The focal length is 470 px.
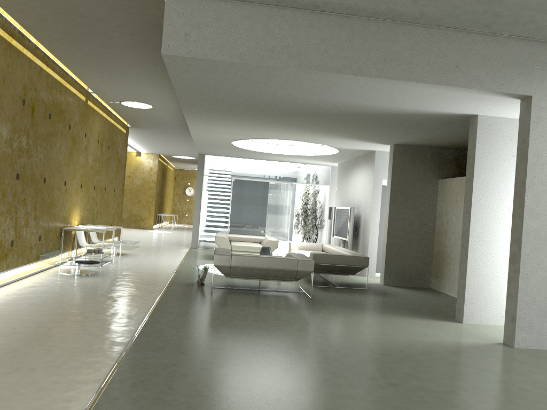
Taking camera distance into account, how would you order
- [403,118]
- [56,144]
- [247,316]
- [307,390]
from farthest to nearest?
[56,144] > [403,118] > [247,316] > [307,390]

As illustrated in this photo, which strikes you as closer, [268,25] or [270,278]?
[268,25]

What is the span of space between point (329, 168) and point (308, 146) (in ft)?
7.79

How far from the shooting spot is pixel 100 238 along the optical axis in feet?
35.7

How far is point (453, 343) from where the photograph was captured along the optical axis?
5.05 m

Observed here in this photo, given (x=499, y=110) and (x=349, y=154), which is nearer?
(x=499, y=110)

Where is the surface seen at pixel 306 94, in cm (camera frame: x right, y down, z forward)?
(41, -135, 575)

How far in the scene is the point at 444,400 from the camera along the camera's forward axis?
3393mm

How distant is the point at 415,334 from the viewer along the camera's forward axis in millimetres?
5306

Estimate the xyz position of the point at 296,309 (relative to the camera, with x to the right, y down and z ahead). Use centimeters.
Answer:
(30, 136, 617)

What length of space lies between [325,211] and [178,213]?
15.8 m

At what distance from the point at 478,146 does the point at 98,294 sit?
5.28 m

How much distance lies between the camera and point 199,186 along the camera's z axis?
13583 millimetres

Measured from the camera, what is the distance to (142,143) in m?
17.2

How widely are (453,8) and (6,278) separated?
627 cm

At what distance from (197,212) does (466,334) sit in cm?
931

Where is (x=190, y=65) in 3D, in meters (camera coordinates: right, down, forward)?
(-0.86, -1.45, 4.94)

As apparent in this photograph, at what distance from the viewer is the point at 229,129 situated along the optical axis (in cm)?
888

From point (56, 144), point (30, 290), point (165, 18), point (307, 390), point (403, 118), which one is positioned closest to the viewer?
point (307, 390)

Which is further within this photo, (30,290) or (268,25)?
(30,290)

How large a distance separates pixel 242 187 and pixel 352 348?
9.47 meters

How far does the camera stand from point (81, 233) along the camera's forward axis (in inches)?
346

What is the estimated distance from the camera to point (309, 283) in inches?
336
